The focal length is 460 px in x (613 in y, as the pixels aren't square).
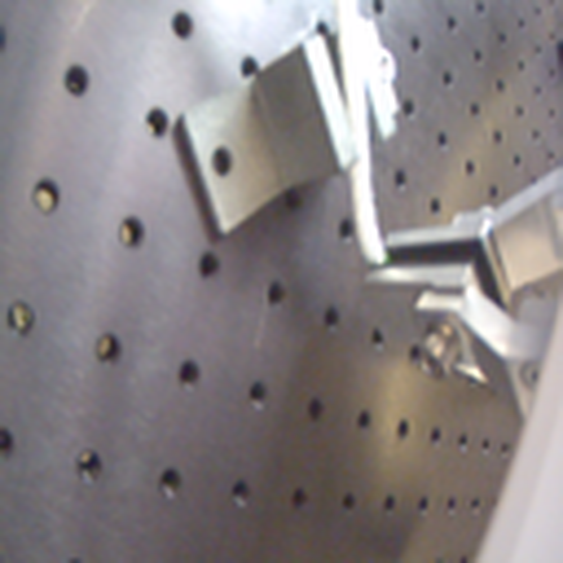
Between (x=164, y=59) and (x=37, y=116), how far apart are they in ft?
0.132

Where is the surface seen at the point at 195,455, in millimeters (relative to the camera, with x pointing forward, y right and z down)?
(139, -28, 40)

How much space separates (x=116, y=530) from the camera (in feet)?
0.406

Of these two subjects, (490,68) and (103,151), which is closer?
(103,151)

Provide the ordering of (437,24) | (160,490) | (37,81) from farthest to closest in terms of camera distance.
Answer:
(437,24) > (160,490) > (37,81)

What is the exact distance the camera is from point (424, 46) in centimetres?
19.8

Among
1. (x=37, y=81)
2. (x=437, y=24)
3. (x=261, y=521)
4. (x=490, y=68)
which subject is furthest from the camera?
(x=490, y=68)

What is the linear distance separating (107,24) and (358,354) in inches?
4.91

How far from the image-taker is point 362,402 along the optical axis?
179 millimetres

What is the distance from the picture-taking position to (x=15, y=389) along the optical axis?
107 mm

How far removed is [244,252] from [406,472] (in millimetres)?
110

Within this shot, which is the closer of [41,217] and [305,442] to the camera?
[41,217]

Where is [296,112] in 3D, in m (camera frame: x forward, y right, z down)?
(0.132, 0.003, -0.038)

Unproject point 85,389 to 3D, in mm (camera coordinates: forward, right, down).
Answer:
(119, -55, 22)

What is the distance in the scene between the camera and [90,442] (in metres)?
0.120

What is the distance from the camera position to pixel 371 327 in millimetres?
180

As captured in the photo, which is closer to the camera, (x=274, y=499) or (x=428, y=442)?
(x=274, y=499)

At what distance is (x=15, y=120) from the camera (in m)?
0.105

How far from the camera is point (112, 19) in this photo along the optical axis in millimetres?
118

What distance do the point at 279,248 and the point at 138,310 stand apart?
0.050 m

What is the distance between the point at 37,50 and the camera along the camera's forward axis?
0.107 metres

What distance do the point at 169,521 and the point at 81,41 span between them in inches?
4.33

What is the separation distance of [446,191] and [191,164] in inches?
5.01
